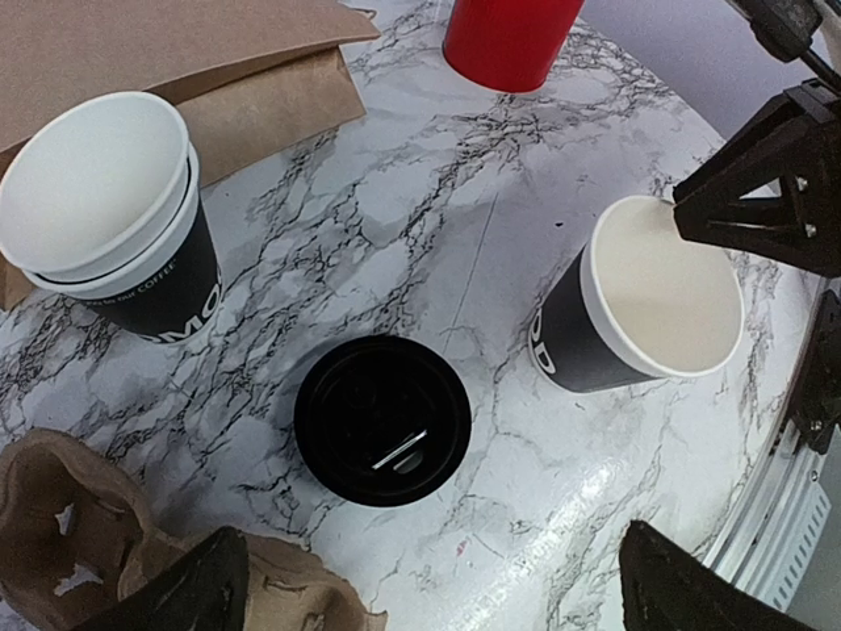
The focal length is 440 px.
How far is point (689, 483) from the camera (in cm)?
25.8
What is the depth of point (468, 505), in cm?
23.2
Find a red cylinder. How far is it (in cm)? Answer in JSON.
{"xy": [503, 45], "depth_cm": 31.4}
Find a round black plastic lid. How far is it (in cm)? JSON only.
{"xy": [381, 406], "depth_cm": 23.8}
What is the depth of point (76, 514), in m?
0.18
